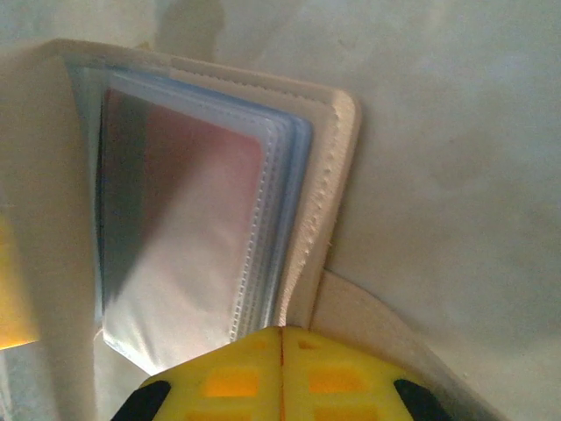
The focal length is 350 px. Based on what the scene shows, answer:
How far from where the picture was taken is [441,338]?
0.241 feet

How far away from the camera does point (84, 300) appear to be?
0.430 feet

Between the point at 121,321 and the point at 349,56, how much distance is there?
0.13m

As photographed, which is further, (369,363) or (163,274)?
(163,274)

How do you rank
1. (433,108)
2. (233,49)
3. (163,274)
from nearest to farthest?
(433,108)
(233,49)
(163,274)

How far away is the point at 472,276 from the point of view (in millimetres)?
67

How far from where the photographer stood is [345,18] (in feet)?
0.23

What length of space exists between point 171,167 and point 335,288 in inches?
2.34

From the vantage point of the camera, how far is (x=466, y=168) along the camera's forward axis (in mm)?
64

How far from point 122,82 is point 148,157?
2.5 cm

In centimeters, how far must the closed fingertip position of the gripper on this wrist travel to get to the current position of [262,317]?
0.9

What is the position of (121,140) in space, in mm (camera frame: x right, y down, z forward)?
(-53, -25, 115)

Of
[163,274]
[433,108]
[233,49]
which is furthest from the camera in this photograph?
[163,274]

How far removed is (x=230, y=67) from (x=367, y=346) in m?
0.08

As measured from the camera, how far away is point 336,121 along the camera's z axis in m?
0.07

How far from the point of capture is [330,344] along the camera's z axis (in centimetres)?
7.9

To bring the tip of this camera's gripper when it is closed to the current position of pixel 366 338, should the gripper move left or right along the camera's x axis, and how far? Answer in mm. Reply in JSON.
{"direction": "right", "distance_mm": 20}

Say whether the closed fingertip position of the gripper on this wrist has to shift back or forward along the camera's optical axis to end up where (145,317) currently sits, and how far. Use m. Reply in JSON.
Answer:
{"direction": "forward", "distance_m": 0.034}

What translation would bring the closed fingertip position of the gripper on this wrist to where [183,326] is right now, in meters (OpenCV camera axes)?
(-0.033, 0.002, 0.022)

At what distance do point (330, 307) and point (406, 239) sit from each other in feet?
0.09

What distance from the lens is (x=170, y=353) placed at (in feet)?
0.41

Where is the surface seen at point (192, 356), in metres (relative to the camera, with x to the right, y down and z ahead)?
(-0.030, 0.048, 0.117)

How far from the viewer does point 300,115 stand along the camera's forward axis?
79 mm

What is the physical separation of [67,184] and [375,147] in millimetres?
104

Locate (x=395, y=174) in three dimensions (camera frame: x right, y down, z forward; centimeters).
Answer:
(2.4, -0.8, 7.2)

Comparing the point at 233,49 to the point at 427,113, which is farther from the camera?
the point at 233,49

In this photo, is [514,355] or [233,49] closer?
[514,355]
